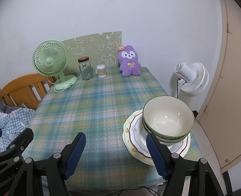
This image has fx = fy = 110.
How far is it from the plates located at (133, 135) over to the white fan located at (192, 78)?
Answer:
Approximately 67.2 centimetres.
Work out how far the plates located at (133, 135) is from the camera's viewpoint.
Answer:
Around 27.2 centimetres.
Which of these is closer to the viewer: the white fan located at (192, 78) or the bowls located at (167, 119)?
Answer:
Should be the bowls.
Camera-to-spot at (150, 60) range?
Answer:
The depth is 76.7 centimetres.
